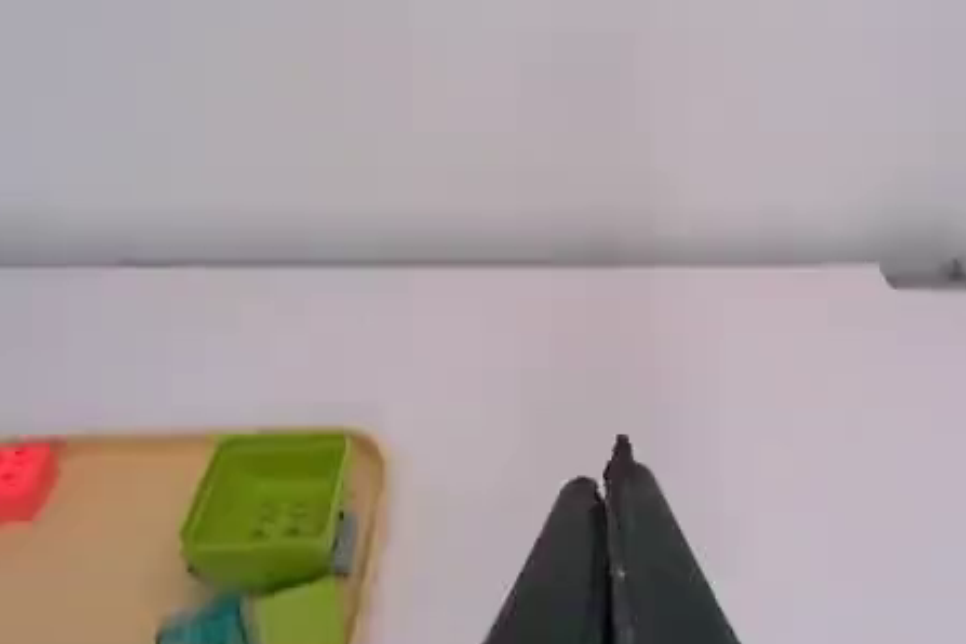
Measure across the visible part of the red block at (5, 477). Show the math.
Actual span ≈ 3.9 cm
Edges: (3, 447), (9, 524)
Span in pixels = √((9 − 3)² + (524 − 447)²) = 77 px
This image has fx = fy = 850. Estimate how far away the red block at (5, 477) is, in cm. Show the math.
Distance = focal length × actual span / span in pixels = 850 × 3.9 / 77 = 43.1 cm
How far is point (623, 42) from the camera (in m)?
0.55
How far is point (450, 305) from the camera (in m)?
0.57
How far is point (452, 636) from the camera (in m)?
0.37
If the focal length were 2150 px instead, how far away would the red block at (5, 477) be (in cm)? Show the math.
Distance = focal length × actual span / span in pixels = 2150 × 3.9 / 77 = 108.9 cm
